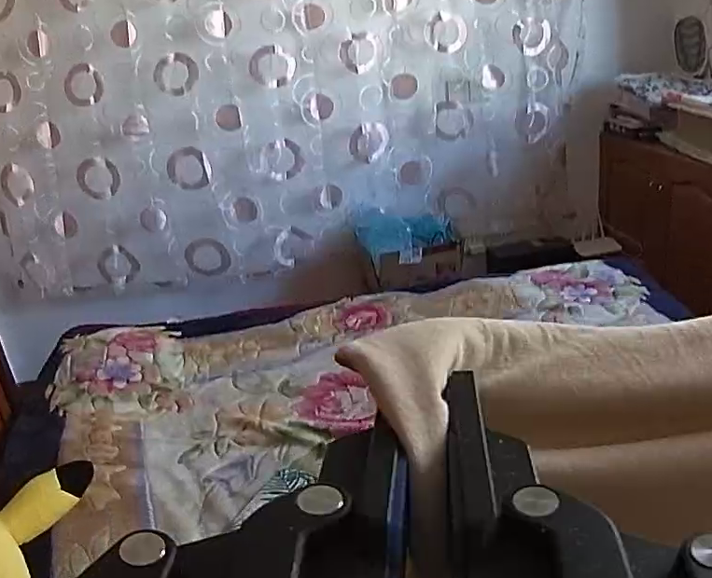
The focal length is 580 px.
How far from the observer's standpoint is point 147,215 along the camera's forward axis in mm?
1816

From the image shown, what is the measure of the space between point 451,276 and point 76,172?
128.2cm

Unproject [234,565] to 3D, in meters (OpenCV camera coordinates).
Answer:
(-0.017, 0.037, 0.070)

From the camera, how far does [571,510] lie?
7.5 centimetres

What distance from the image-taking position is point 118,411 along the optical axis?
3.302 ft

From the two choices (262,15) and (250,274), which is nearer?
(262,15)

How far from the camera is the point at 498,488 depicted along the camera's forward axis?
0.086 m

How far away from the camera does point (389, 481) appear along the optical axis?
0.090 metres

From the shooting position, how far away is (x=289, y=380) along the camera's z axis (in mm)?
1121

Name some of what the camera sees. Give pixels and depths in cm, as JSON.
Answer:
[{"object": "floral-quilted bed", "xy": [220, 416], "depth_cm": 102.1}]

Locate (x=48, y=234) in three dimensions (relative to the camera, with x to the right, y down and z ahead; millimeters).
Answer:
(-1054, -165, 1758)

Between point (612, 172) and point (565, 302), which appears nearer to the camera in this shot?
point (565, 302)

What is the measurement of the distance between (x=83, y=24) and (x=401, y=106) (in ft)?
3.615

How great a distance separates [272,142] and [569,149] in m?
1.088

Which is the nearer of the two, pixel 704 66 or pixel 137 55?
pixel 137 55

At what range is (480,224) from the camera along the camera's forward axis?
204.5 centimetres

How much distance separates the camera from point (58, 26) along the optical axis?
151.7cm

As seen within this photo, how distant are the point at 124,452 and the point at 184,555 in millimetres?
931
